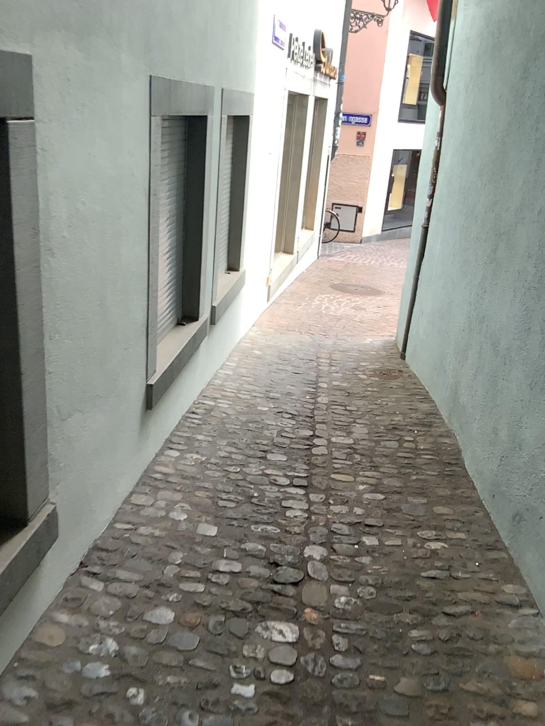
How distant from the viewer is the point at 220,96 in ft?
13.8

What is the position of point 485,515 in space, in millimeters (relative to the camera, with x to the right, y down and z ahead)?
(991, 711, 3197)

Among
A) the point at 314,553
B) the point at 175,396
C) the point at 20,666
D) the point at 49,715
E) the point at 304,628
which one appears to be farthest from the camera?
the point at 175,396

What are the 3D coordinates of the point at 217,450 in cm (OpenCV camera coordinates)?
(-29, 47, 368)

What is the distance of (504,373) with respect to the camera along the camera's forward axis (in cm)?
322

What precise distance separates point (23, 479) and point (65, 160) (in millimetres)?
951

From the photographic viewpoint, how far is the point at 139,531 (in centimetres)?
283

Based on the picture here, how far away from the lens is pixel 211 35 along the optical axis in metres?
3.71

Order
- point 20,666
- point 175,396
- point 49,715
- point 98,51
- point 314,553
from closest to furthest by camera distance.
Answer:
point 49,715 → point 20,666 → point 98,51 → point 314,553 → point 175,396

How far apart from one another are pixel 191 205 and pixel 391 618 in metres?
2.60

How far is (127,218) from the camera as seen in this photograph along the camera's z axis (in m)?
2.71

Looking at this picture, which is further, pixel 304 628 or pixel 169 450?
pixel 169 450

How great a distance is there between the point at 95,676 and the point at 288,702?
586 millimetres

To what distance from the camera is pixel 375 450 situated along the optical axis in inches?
153

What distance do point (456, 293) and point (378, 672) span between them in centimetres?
275

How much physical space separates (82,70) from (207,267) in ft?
7.70

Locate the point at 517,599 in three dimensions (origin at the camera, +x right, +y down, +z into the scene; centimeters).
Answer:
(93, 89, 259)

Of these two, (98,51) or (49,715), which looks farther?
(98,51)

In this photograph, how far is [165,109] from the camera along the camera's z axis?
10.8 ft

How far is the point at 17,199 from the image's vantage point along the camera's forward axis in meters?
1.79

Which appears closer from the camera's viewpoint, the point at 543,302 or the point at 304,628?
the point at 304,628

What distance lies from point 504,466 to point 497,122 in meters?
1.94

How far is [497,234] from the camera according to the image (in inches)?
144
